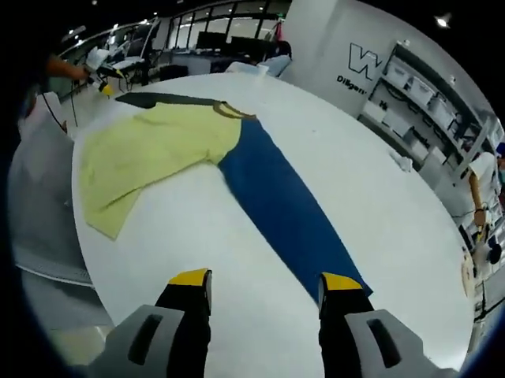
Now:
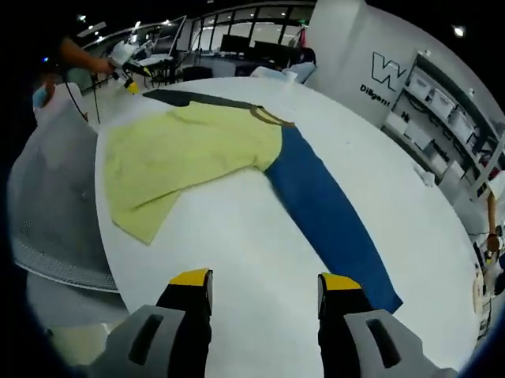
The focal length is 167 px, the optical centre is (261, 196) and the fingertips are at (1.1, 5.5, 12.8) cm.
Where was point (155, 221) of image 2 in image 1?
[120, 218]
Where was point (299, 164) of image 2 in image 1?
[254, 155]
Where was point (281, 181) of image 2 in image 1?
[233, 173]
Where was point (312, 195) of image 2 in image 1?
[266, 186]
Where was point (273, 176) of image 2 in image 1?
[226, 169]
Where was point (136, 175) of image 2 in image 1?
[105, 177]
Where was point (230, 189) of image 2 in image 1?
[184, 184]
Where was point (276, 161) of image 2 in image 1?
[230, 154]
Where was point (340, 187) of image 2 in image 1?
[299, 175]
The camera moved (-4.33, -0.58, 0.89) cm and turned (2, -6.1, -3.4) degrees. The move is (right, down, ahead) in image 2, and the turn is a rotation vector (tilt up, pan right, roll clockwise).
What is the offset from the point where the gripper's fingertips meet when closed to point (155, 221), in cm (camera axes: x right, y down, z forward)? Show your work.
Same point in image 1: (120, 218)
Lens distortion: too large to triangulate
Estimated depth ≈ 17.2 cm
Right of the camera ≈ -12.9 cm
Down from the camera ≈ 3.0 cm
Offset = (right, down, depth) - fingertips = (-12.9, 3.0, 17.2) - (1.1, 5.5, 12.8) = (-14.0, -2.5, 4.4) cm
Would the fingertips close on that exact spot? no
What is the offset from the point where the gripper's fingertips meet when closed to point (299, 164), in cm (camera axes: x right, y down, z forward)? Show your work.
Same point in image 1: (254, 155)
Lens distortion: small
Without the rotation = (254, 155) rotated by (-2, 6.1, 3.4) degrees = (274, 161)
Parallax in x = 274 - 299 = -25 px
Pixels from centre = 274 - 261 = 13 px
Depth = (focal length × move right - pixels from centre × move ahead) / parallax = (167 × (-4.33) - 13 × 0.89) / (-25) = (-723.11 - 11.57) / (-25) = -734.68 / (-25) = 29.4 cm
Right of the camera ≈ 6.9 cm
Down from the camera ≈ -5.8 cm
Offset = (right, down, depth) - fingertips = (6.9, -5.8, 29.4) - (1.1, 5.5, 12.8) = (5.8, -11.3, 16.6) cm
Would the fingertips close on that exact spot? no
